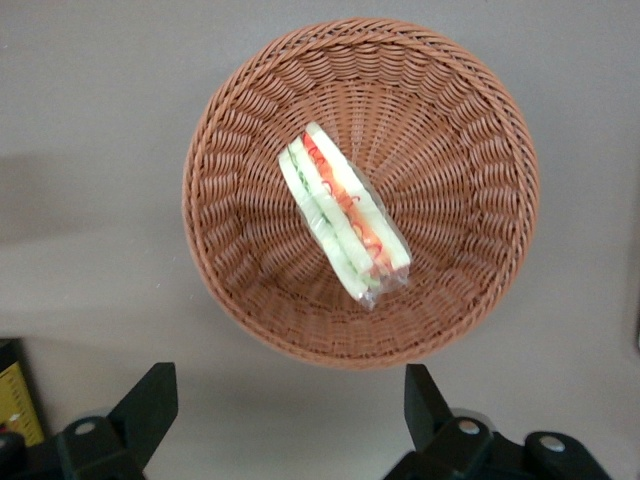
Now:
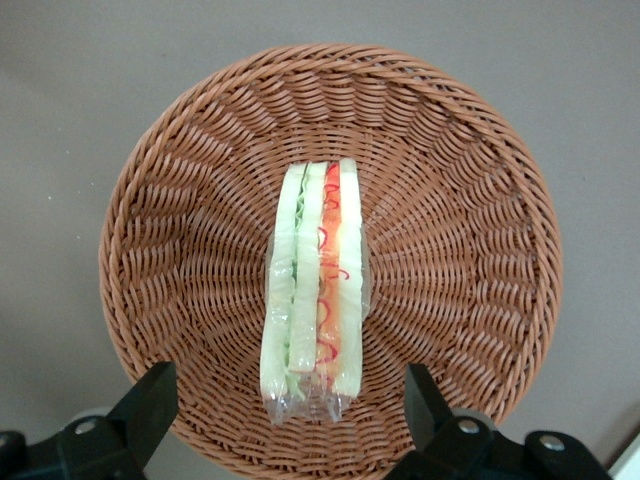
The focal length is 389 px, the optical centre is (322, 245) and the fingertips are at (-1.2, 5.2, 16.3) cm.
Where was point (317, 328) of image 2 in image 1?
[360, 241]
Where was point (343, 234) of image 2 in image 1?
[338, 174]
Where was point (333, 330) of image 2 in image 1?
[370, 235]
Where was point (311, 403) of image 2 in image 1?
[384, 283]
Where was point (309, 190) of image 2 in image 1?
[300, 163]
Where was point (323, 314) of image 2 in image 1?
[359, 230]
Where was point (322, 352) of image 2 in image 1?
[372, 252]
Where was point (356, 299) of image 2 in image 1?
[372, 207]
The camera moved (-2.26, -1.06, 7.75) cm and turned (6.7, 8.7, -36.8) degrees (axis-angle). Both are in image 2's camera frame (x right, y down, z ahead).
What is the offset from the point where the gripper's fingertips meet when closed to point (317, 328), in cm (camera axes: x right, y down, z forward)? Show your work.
In image 1: (360, 241)
Lens distortion: small
Without the rotation = (360, 241) rotated by (-6.7, -8.7, 36.8) degrees = (285, 289)
Parallax in y = 289 − 328 = -39 px
Pixels from centre = 289 − 245 = 44 px
Depth = (focal length × move down − pixels from centre × move ahead) / parallax = (389 × (-1.06) − 44 × 7.75) / (-39) = (-412.34 − 341) / (-39) = -753.34 / (-39) = 19.3 cm
Right of the camera = (x − centre x) × depth / focal length = (317 − 322) × 19.3 / 389 = -0.2 cm
Down from the camera = (y − centre y) × depth / focal length = (328 − 245) × 19.3 / 389 = 4.1 cm
Offset = (right, down, depth) − fingertips = (-0.2, 4.1, 19.3) − (-1.2, 5.2, 16.3) = (1.0, -1.1, 3.0) cm
Between the fingers? no
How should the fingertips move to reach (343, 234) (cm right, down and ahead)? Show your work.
In image 1: (338, 174)
Lens distortion: small
Without the rotation = (338, 174) rotated by (-6.7, -8.7, 36.8) degrees = (308, 222)
Parallax in x = 308 − 343 = -35 px
Pixels from centre = 308 − 322 = -14 px
Depth = (focal length × move right − pixels from centre × move ahead) / parallax = (389 × (-2.26) − (-14) × 7.75) / (-35) = (-879.14 − (-108.5)) / (-35) = -770.64 / (-35) = 22.0 cm
Right of the camera = (x − centre x) × depth / focal length = (343 − 322) × 22.0 / 389 = 1.2 cm
Down from the camera = (y − centre y) × depth / focal length = (234 − 245) × 22.0 / 389 = -0.6 cm
Offset = (right, down, depth) − fingertips = (1.2, -0.6, 22.0) − (-1.2, 5.2, 16.3) = (2.4, -5.8, 5.7) cm
Between the fingers? no
